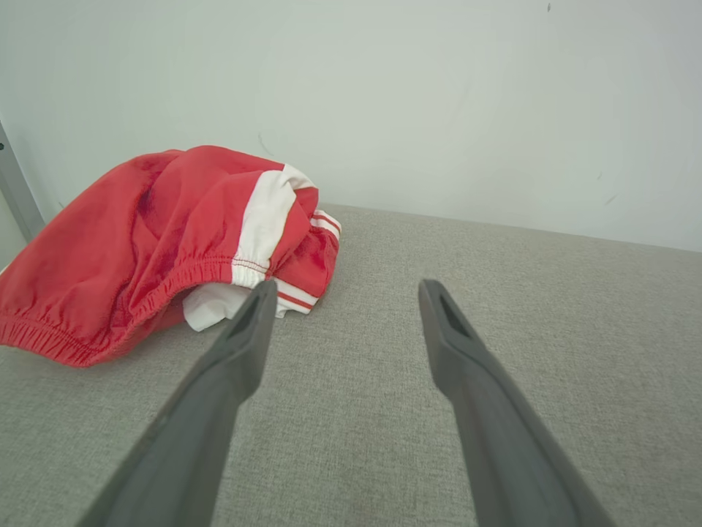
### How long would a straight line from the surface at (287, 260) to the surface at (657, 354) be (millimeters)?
262 millimetres

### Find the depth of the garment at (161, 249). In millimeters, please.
205 millimetres

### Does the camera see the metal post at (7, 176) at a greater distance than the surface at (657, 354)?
Yes

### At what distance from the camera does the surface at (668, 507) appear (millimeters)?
171 millimetres

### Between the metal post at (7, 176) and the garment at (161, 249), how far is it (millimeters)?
647 millimetres

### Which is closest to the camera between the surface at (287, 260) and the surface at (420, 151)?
The surface at (287, 260)

